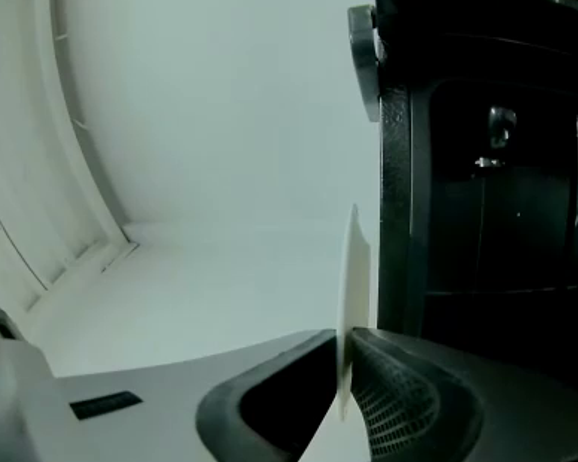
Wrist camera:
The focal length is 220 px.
> Depth-wise, the spot at (394,315) or the spot at (210,245): which comes first?
The spot at (394,315) is closest.
> please estimate depth for the spot at (395,192)
A rough figure will do.
Somewhere near 130 millimeters.
> For this image, determine the depth of the spot at (297,26). A rough figure will do.
Maybe 565 millimeters.
